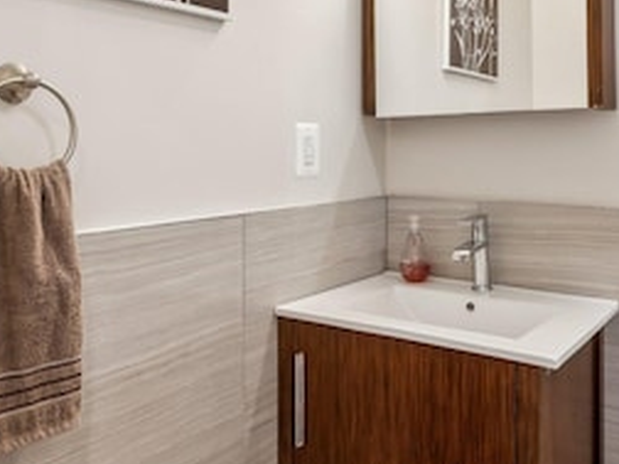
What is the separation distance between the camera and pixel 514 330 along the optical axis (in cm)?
143

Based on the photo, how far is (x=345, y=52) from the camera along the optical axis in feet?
5.18

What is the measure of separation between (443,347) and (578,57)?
71 cm

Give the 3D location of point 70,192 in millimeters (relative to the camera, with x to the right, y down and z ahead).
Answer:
(-347, -65, 951)

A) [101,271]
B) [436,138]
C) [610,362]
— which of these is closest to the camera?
[101,271]

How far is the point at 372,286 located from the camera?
1.62m

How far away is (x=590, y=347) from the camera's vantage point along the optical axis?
1339 mm

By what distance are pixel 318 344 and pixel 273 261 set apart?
20cm

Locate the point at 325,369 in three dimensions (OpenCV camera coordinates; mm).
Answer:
(42, 278, 1350)

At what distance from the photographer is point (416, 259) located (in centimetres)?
163

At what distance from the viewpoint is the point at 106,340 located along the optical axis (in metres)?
1.09

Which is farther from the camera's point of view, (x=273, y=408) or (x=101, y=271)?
(x=273, y=408)

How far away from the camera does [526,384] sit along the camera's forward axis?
1090 millimetres

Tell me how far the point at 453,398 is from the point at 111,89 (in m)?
0.82

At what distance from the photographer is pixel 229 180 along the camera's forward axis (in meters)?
1.29

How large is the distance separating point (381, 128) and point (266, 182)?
1.63 ft

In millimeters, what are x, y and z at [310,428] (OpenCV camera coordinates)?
(12, 410, 1399)

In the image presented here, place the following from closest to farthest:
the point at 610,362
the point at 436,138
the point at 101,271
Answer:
the point at 101,271 < the point at 610,362 < the point at 436,138

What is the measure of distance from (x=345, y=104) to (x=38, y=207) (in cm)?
88

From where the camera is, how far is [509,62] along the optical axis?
1452 millimetres

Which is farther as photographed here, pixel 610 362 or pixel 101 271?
pixel 610 362

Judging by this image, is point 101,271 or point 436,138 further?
point 436,138

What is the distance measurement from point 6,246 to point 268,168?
0.60 m
